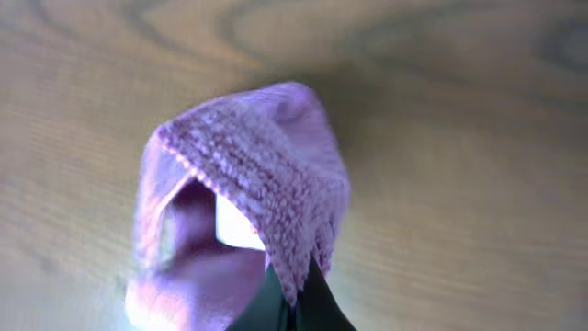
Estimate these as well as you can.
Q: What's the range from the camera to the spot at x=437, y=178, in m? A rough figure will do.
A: 0.22 meters
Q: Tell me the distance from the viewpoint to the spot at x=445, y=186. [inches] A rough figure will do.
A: 8 inches
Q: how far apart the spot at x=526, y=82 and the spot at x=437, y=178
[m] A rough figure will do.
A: 0.09 meters
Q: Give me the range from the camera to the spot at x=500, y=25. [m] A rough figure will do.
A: 0.21 meters
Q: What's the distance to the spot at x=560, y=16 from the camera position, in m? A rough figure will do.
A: 0.20 meters
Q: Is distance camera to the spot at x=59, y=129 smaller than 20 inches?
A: yes
